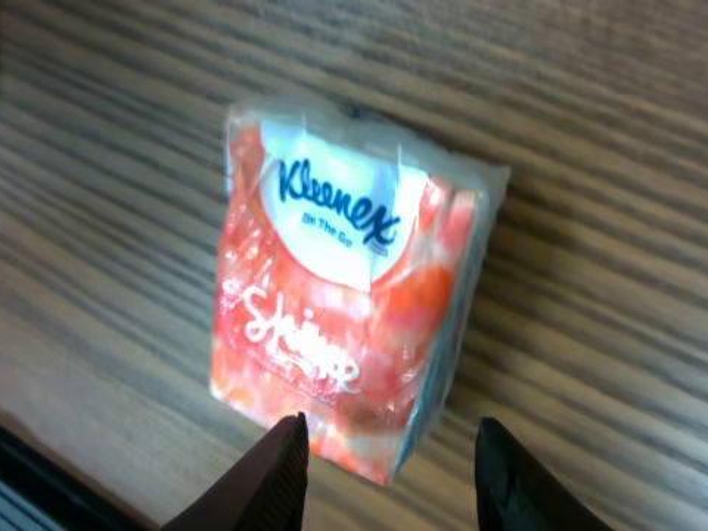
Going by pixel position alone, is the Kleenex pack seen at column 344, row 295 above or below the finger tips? Above.
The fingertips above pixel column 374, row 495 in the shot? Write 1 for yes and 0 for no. 1.
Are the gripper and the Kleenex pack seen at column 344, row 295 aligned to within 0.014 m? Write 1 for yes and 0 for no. 0
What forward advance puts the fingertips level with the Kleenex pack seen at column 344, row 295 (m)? Roughly 0.012 m.
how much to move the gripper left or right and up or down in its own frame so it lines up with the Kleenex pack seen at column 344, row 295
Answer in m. 0.009 m to the left, 0.026 m up.
